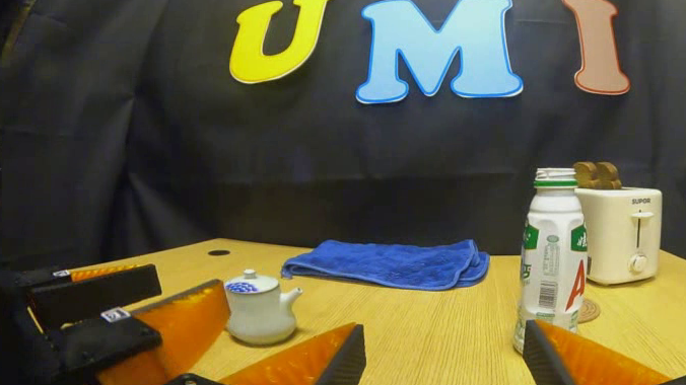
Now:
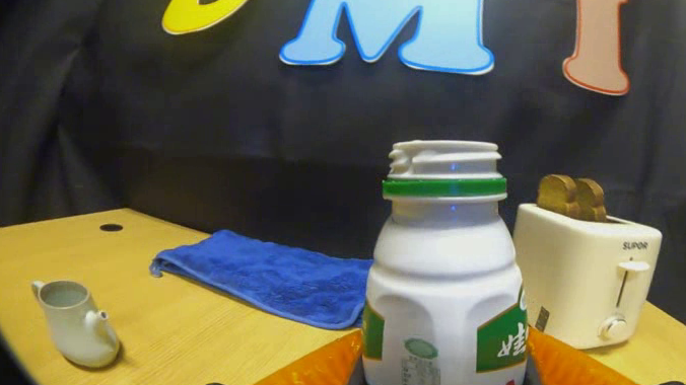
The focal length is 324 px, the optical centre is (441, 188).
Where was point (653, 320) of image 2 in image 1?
[676, 264]
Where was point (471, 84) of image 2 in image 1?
[509, 104]
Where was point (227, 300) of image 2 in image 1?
[355, 284]
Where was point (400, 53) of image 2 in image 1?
[452, 86]
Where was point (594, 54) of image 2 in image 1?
[597, 63]
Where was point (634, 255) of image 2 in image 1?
[642, 208]
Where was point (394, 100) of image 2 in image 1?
[452, 123]
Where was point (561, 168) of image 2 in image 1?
[586, 158]
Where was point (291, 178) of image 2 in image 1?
[383, 190]
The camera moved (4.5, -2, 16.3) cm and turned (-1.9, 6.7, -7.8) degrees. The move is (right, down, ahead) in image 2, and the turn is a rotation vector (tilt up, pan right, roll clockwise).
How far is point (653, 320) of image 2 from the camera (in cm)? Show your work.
Same point in image 1: (676, 264)
Lens distortion: too large to triangulate
Depth ≈ 37.5 cm
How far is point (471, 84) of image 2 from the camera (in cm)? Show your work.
Same point in image 1: (509, 104)
Lens distortion: too large to triangulate
Depth ≈ 46.8 cm
